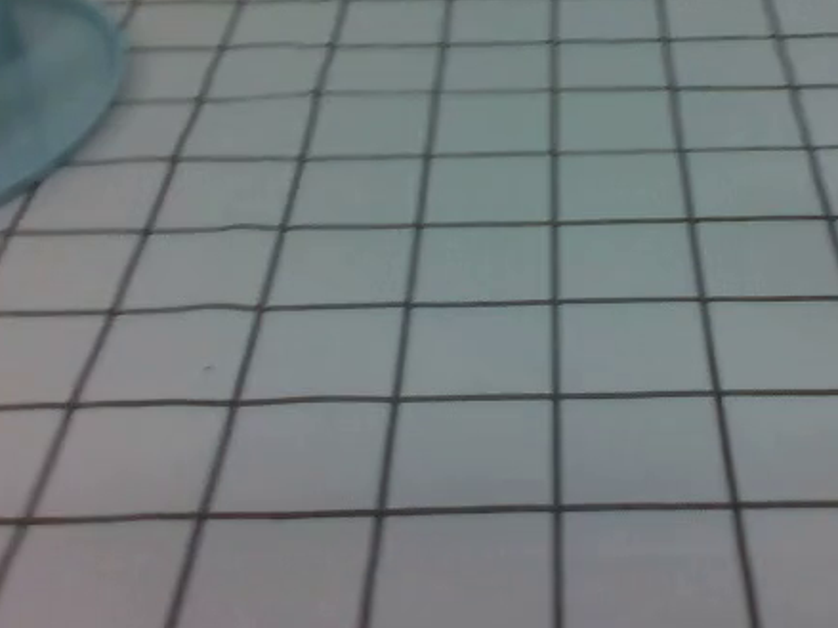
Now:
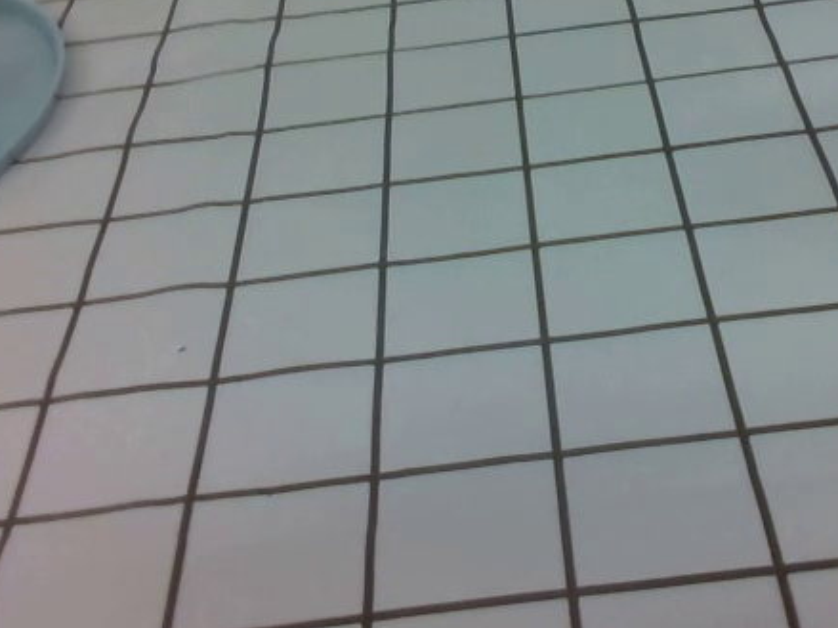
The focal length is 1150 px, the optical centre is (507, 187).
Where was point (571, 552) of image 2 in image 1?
[562, 610]
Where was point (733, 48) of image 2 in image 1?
[764, 127]
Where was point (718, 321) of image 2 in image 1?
[723, 395]
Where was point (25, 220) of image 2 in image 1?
[72, 221]
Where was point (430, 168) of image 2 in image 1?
[461, 214]
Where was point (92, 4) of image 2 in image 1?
[154, 11]
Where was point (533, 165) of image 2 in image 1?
[560, 222]
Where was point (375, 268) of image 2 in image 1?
[399, 307]
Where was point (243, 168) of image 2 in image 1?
[282, 195]
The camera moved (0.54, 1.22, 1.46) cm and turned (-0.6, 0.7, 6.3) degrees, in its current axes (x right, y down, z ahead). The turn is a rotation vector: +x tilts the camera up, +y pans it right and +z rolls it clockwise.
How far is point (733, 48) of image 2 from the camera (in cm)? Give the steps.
In image 1: (764, 127)
Lens distortion: small
Corrected for the turn = (764, 127) rotated by (0.6, -0.7, -6.3) degrees = (741, 88)
Parallax in y = 88 − 48 = 40 px
Pixels from centre = 88 − 187 = -99 px
Depth = (focal length × move down − pixels from centre × move ahead) ÷ parallax = (1150 × 1.22 − (-99) × 1.46) ÷ 40 = (1403 − (-144.54)) ÷ 40 = 1547.54 ÷ 40 = 38.7 cm
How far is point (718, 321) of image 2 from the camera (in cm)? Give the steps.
In image 1: (723, 395)
Lens distortion: small
Corrected for the turn = (723, 395) rotated by (0.6, -0.7, -6.3) degrees = (729, 358)
Parallax in y = 358 − 321 = 37 px
Pixels from centre = 358 − 187 = 171 px
Depth = (focal length × move down − pixels from centre × move ahead) ÷ parallax = (1150 × 1.22 − 171 × 1.46) ÷ 37 = (1403 − 249.66) ÷ 37 = 1153.34 ÷ 37 = 31.2 cm
